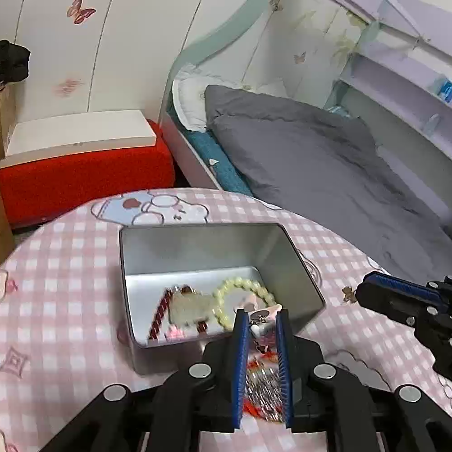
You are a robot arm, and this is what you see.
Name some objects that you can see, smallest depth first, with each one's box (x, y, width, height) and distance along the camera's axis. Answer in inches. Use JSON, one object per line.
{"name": "gray metal box", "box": [120, 223, 205, 151], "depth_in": 8.9}
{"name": "yellow beaded bracelet", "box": [213, 277, 63, 54], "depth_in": 9.3}
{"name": "white pillow", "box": [172, 64, 116, 68], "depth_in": 43.1}

